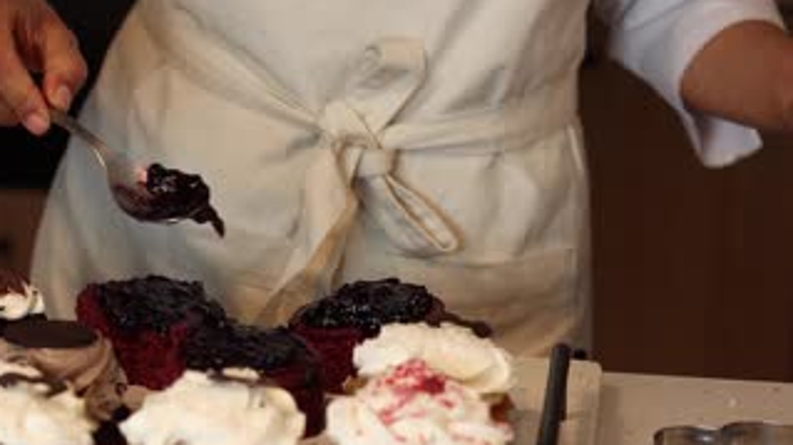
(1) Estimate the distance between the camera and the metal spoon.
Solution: About 166 cm.
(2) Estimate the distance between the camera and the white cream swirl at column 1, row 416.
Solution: About 140 cm.
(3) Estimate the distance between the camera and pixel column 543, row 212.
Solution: About 178 cm.
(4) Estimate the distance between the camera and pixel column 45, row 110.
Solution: About 161 cm.
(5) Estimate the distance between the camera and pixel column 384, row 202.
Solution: About 173 cm.
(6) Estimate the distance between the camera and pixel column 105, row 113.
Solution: About 185 cm.
